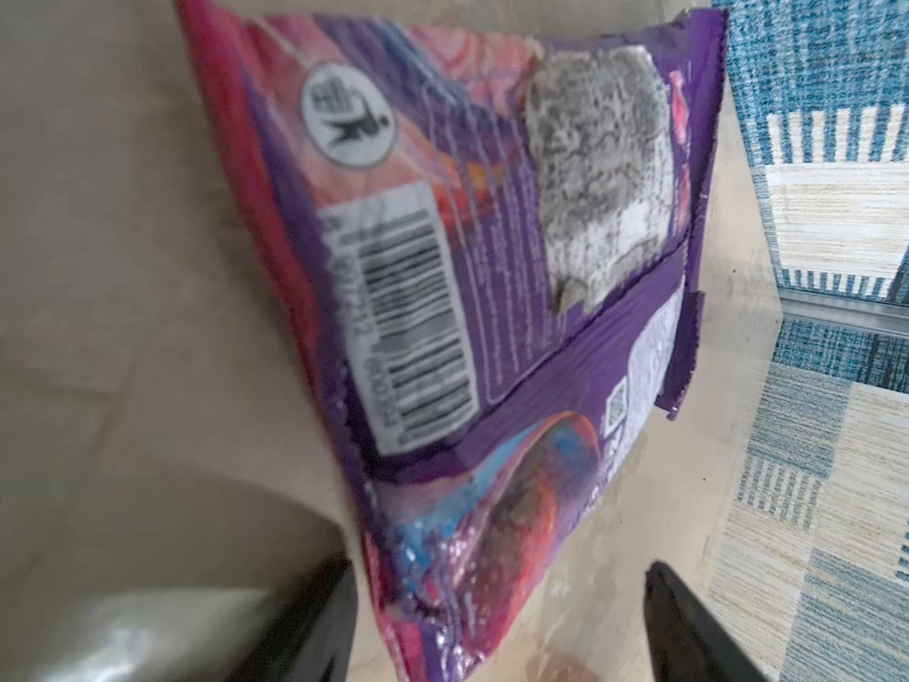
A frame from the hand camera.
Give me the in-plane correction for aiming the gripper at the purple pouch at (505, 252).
0.2 centimeters right and 6.5 centimeters up
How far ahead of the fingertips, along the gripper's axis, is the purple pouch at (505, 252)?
1.0 centimeters
